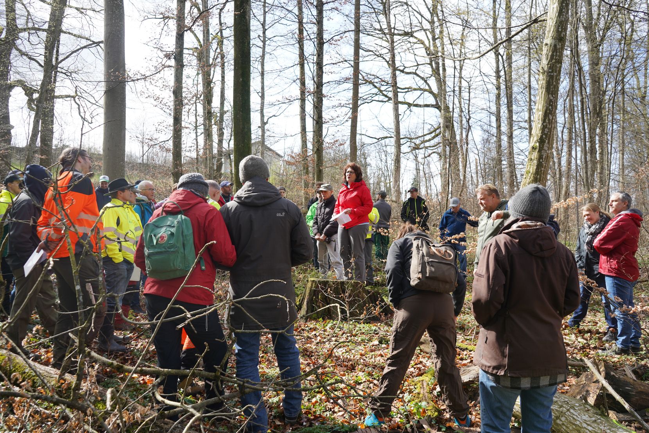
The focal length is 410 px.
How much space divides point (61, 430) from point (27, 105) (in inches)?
423

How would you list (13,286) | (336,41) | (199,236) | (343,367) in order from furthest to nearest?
1. (336,41)
2. (13,286)
3. (343,367)
4. (199,236)

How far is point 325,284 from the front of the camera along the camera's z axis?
6.60 meters

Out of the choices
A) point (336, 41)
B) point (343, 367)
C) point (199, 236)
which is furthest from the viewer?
point (336, 41)

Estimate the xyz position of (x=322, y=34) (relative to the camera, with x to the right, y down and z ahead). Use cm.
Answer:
(-6, -517, 1159)

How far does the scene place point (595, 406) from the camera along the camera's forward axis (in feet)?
12.4

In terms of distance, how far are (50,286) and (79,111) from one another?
3.23 metres

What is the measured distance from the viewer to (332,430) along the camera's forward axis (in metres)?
3.58

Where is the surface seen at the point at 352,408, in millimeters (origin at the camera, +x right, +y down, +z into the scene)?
(274, 1853, 3932)

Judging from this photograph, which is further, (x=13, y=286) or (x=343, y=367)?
(x=13, y=286)

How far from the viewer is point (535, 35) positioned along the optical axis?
1042cm

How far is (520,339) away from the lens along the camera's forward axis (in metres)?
2.54

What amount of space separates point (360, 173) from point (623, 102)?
1333 cm

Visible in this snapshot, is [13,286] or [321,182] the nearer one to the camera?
[13,286]

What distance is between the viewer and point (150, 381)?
4.29 metres

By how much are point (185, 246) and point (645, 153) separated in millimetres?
23026

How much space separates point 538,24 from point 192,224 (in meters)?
11.0

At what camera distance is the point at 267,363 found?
4.88 m

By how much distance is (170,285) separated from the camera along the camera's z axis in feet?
10.6

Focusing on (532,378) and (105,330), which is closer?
(532,378)

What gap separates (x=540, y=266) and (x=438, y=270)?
88cm

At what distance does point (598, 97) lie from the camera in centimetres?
1228

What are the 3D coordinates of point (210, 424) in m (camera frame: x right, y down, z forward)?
(-0.85, 1.56, 3.05)
